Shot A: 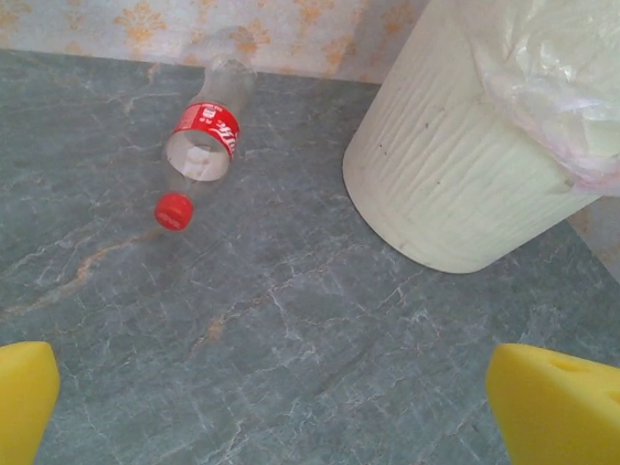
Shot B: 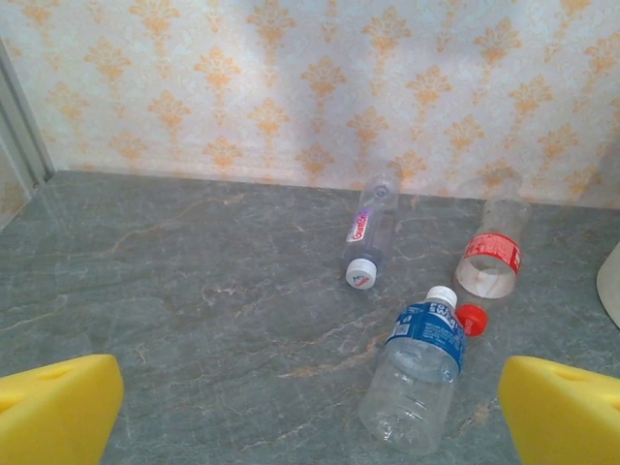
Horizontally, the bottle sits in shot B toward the right.
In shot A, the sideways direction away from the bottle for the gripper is right.
